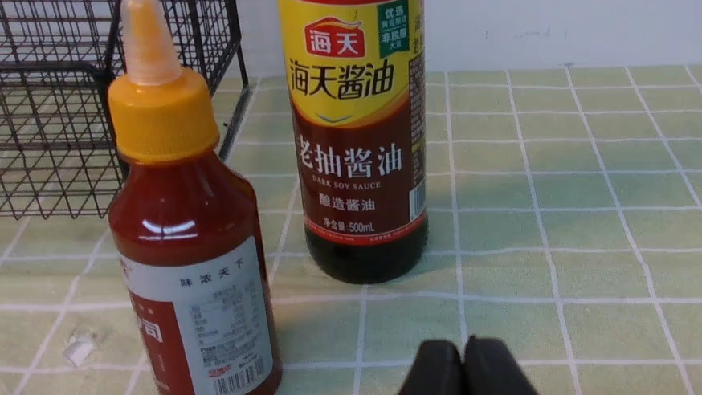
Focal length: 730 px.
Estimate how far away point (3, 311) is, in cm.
36.5
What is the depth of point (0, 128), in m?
0.502
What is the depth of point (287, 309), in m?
0.365
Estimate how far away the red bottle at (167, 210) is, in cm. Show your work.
True span ≈ 5.0 cm
Edge pixels: (111, 227), (252, 187)
Apparent span = sqrt((252 - 111)^2 + (227 - 187)^2) = 147 px
Depth = focal length * true span / apparent span = 730 * 5.0 / 147 = 24.8 cm
